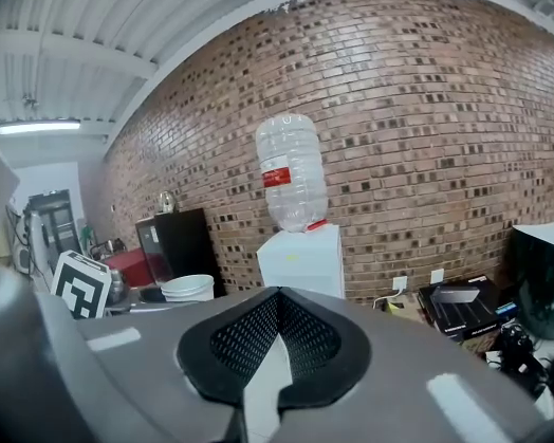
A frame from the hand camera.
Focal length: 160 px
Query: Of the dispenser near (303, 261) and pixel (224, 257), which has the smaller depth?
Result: The dispenser near (303, 261) sits closer.
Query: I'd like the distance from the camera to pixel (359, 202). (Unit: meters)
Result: It's roughly 0.788 meters from the lens.
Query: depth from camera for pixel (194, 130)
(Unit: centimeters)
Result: Looks like 108.0 centimeters.
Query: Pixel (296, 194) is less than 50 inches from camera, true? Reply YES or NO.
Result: YES.
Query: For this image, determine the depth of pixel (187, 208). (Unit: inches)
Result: 50.4 inches.
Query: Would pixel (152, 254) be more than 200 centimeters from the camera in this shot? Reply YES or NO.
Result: NO.
